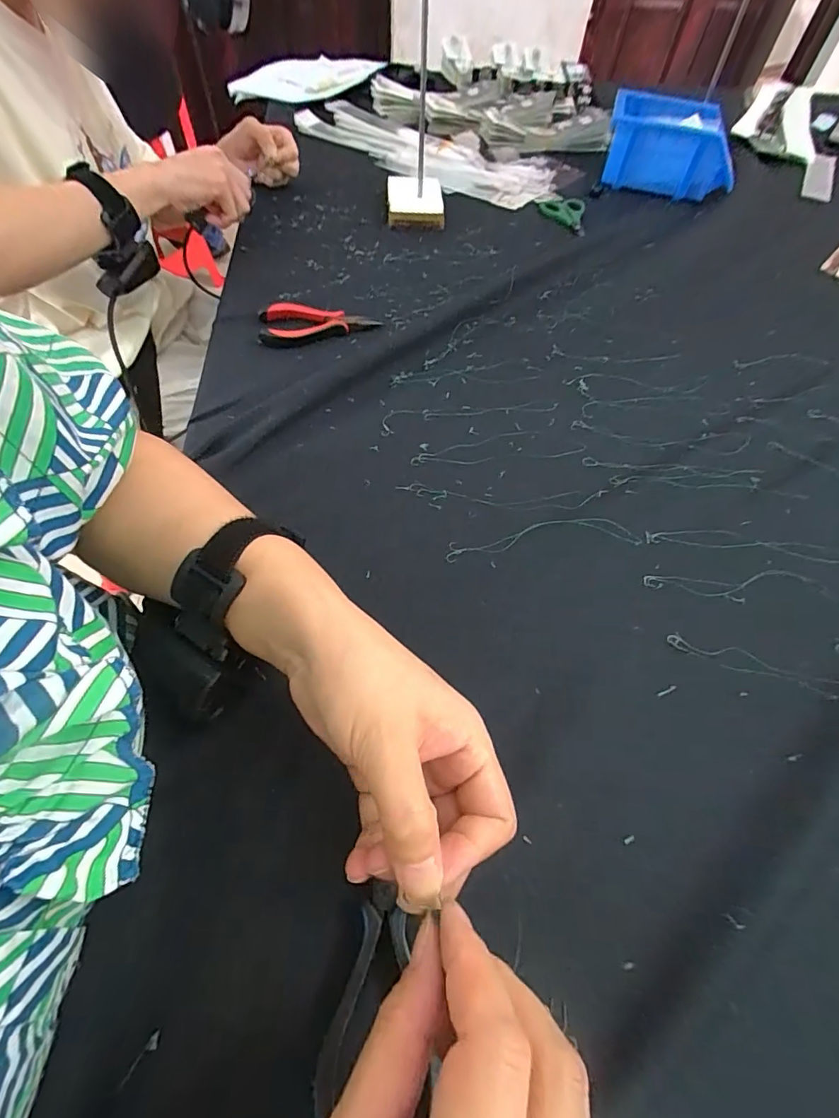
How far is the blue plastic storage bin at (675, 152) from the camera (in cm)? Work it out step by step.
Endpoints: (606, 152), (734, 172)
Physical size: about 18.3 cm
Size in pixels = sqrt((734 - 606)^2 + (172 - 152)^2) = 130 px
Focal length: about 470 px
Depth = focal length * physical size / size in pixels = 470 * 18.3 / 130 = 66.2 cm
